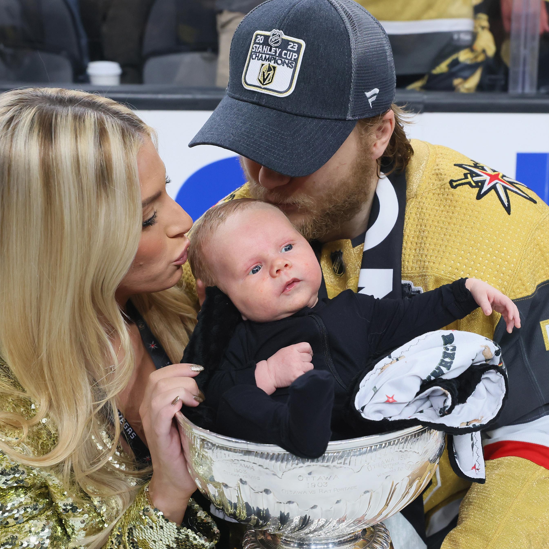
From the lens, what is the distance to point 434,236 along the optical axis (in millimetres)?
1413

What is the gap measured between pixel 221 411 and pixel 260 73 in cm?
79

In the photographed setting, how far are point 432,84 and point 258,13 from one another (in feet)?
4.47

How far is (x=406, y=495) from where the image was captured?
1.00 meters

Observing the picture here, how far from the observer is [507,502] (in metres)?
1.19

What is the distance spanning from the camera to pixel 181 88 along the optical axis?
2653 mm

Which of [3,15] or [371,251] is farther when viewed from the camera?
[3,15]

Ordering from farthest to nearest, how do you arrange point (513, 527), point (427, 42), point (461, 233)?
point (427, 42), point (461, 233), point (513, 527)

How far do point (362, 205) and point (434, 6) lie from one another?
1324 millimetres

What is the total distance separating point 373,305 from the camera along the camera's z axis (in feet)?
4.06

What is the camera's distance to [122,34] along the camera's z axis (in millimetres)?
2589

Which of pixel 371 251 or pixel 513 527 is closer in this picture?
pixel 513 527

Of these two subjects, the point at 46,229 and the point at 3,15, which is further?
the point at 3,15

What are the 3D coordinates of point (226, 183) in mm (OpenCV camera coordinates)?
(-201, -382, 2699)

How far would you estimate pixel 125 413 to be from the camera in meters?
1.39

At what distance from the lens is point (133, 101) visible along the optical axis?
8.67 ft

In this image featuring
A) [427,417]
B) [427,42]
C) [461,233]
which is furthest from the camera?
[427,42]

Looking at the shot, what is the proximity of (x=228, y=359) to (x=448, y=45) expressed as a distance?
74.1 inches

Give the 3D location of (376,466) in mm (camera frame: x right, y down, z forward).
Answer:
(144, 272, 909)

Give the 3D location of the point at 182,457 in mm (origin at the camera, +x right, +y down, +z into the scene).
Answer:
(-161, 320, 1119)

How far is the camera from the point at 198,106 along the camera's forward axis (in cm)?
264

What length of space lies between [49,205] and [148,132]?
0.28 m

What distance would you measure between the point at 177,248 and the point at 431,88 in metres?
1.72
